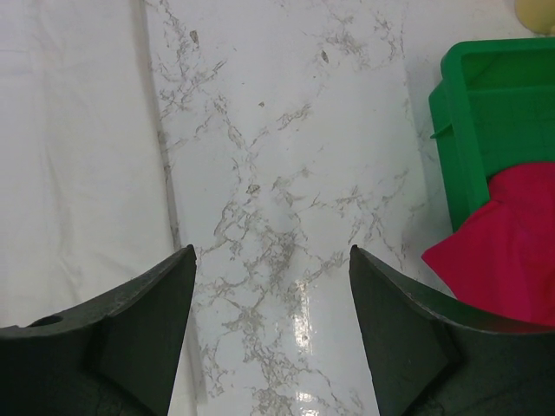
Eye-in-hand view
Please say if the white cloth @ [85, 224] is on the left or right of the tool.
left
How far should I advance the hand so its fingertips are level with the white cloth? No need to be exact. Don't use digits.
ten centimetres
